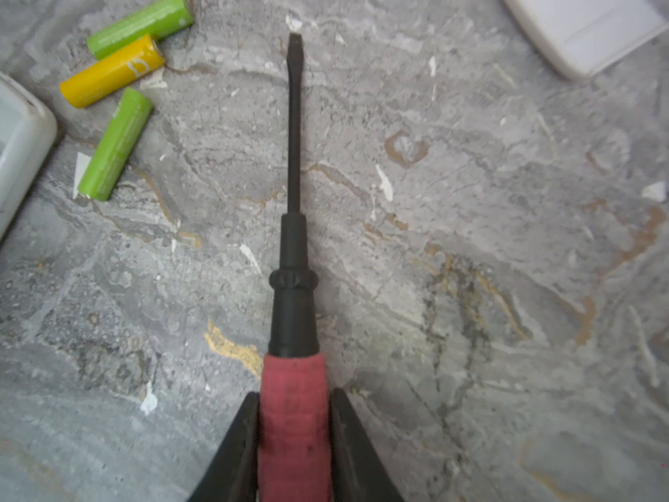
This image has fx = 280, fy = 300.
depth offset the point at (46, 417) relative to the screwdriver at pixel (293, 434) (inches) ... 1
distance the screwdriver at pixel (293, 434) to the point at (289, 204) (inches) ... 3
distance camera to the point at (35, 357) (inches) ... 4
